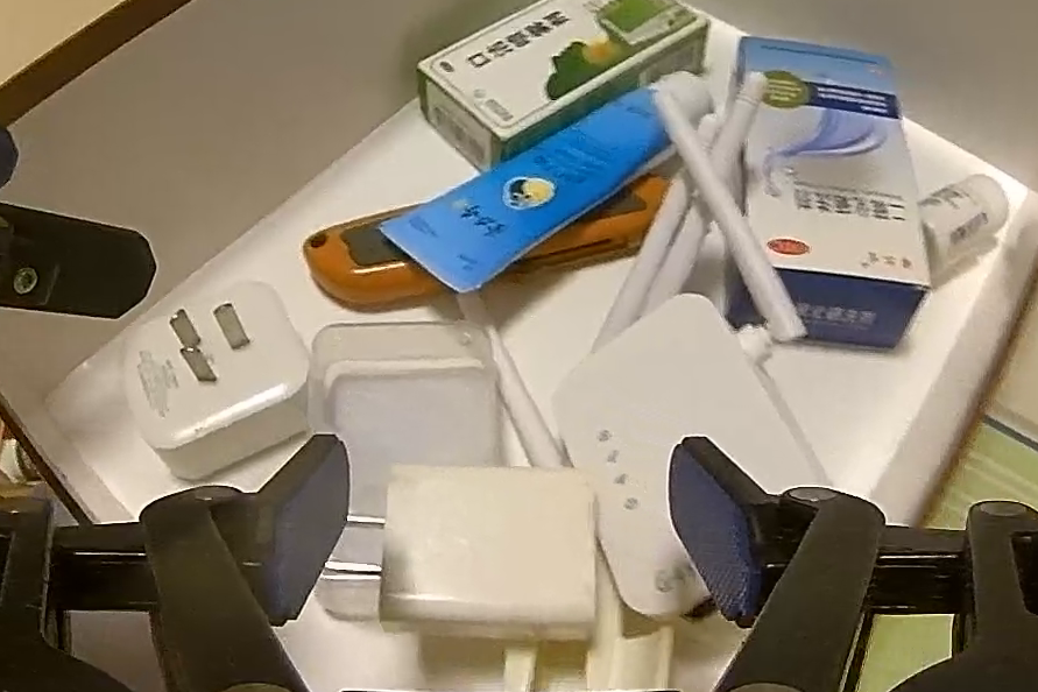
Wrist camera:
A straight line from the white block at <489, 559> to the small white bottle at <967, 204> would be 9 inches long.
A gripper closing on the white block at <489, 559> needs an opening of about 2 inches.
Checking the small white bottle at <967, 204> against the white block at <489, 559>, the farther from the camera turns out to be the small white bottle.
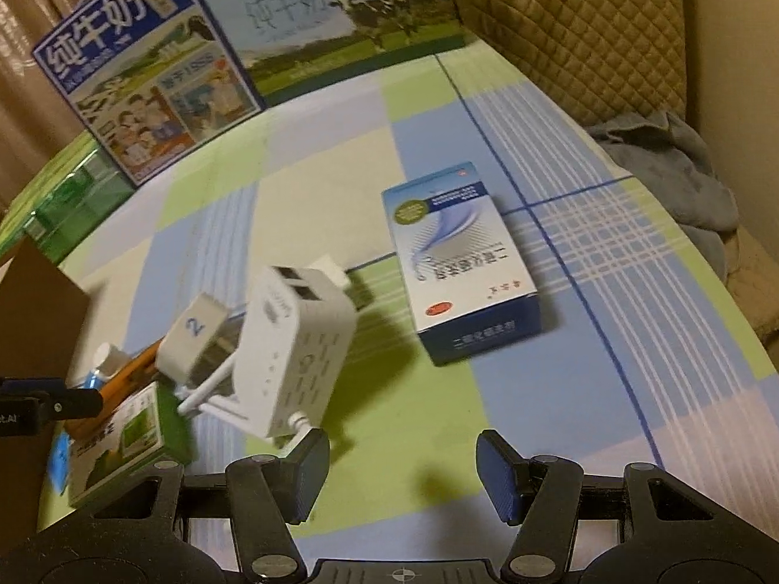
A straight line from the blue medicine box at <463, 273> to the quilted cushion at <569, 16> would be 22 inches long.
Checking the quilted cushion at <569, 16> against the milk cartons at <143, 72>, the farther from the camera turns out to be the quilted cushion.
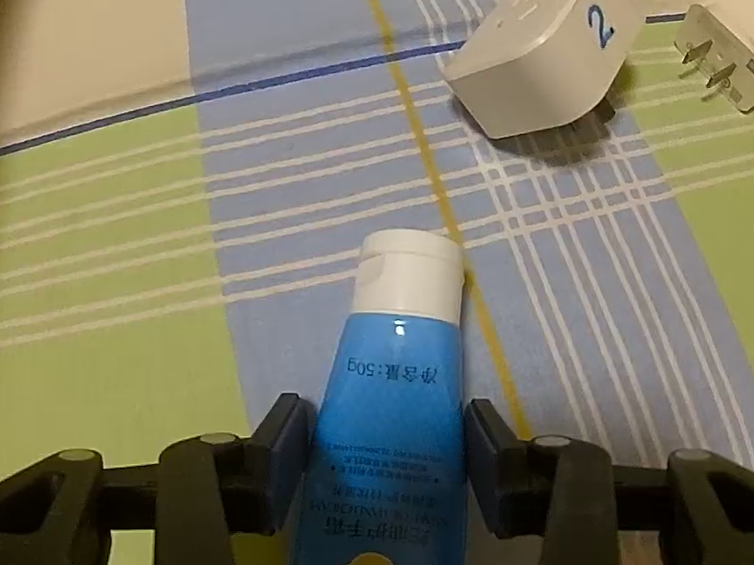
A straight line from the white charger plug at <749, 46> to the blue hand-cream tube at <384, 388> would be 7 inches long.
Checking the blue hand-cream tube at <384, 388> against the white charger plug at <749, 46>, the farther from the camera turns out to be the white charger plug.
